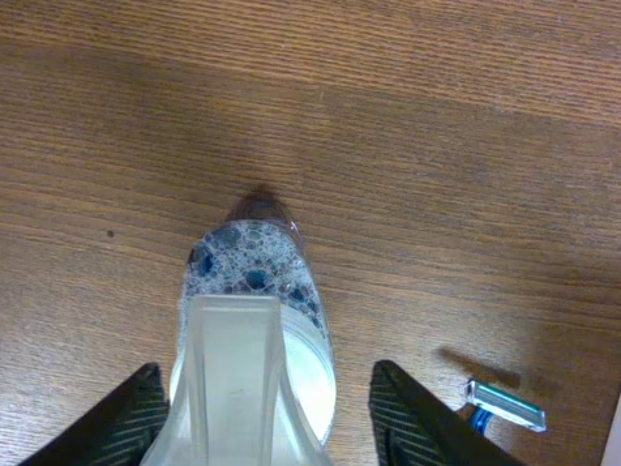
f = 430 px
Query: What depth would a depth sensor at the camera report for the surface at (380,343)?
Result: 23.6 centimeters
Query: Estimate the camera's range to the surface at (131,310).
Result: 22.6 centimeters
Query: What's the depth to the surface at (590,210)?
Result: 23.1 centimeters
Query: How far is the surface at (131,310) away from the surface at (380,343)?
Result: 13.8 centimeters
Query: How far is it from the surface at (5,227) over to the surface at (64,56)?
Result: 9.7 centimeters
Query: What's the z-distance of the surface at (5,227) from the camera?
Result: 21.6 centimeters
